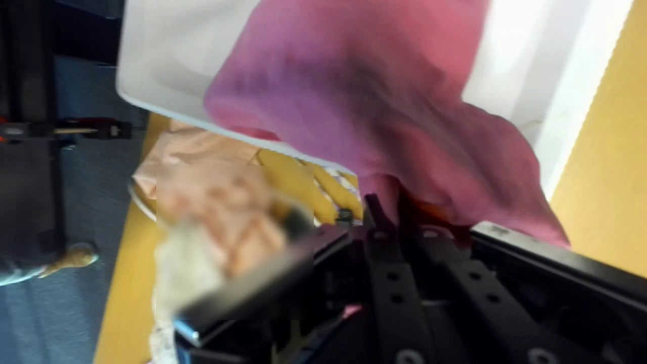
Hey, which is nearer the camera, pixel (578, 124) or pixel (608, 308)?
Pixel (608, 308)
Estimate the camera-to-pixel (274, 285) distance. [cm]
9.9cm
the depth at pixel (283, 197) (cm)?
45.9cm
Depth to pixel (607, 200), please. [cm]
36.1cm
